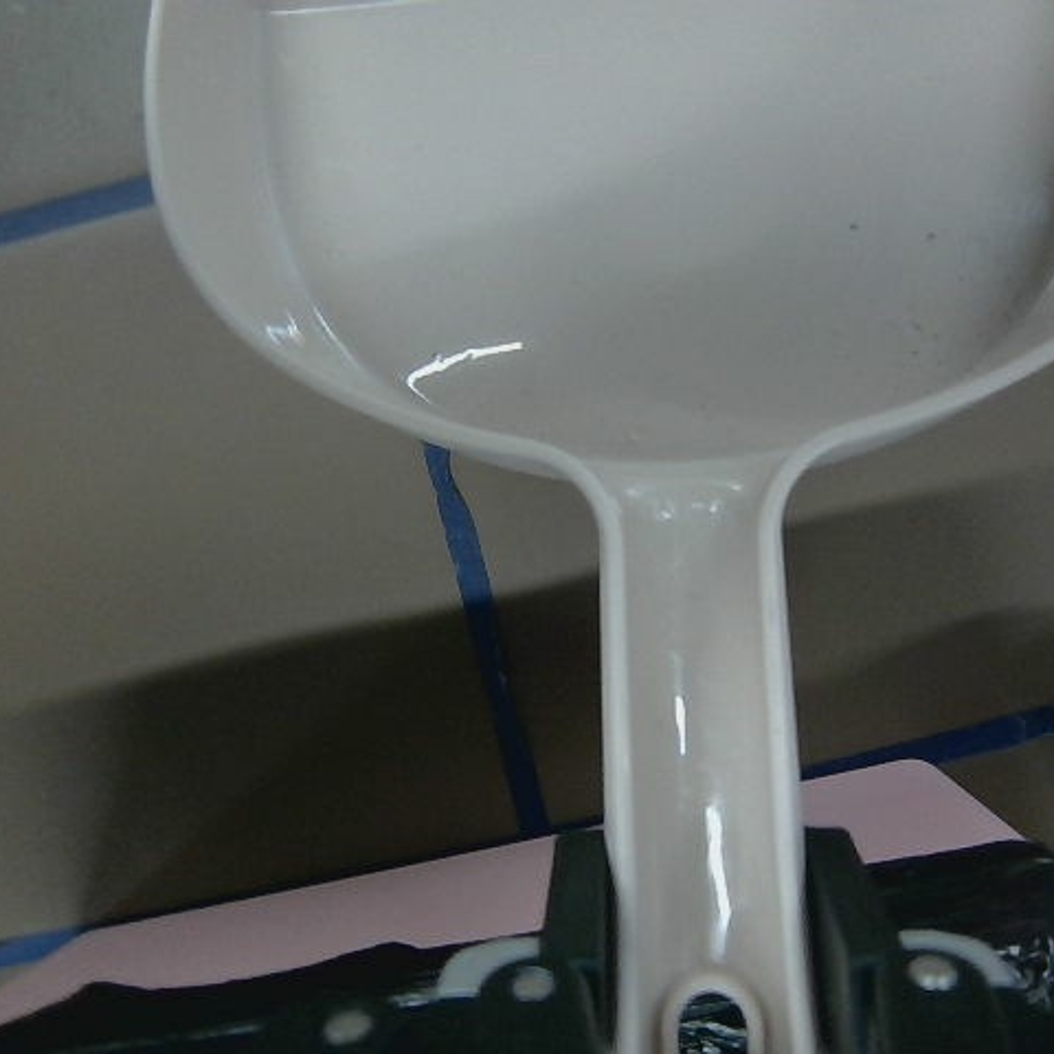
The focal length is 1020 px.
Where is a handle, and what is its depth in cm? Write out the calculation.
Position in the image: (697, 675)
Edge pixels: (606, 767), (796, 758)
Span in the image = sqrt((796 - 606)^2 + (767 - 758)^2) = 190 px
True span: about 2.8 cm
Distance = focal length * true span / span in the image = 1020 * 2.8 / 190 = 15.0 cm
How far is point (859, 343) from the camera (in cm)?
23.0
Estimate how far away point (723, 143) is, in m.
0.238
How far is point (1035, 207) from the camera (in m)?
0.229
